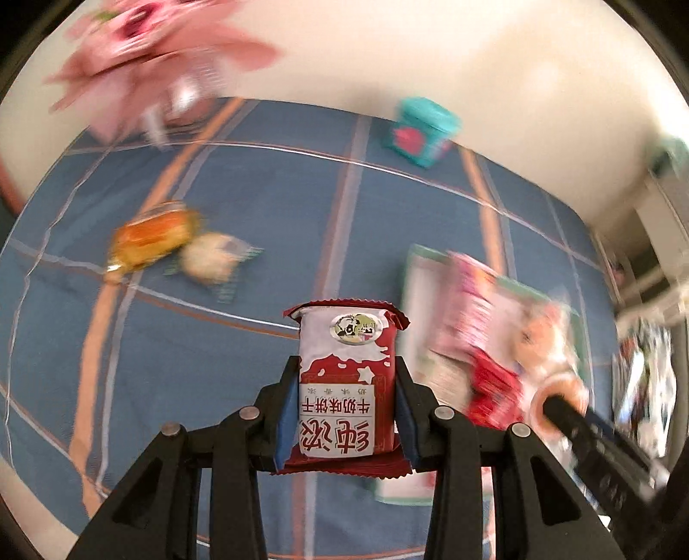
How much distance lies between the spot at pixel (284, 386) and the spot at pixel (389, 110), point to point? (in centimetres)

~47.9 cm

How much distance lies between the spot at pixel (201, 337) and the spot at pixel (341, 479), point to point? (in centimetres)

~16.8 cm

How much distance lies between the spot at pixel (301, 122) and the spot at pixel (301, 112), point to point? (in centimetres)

~3.5 cm

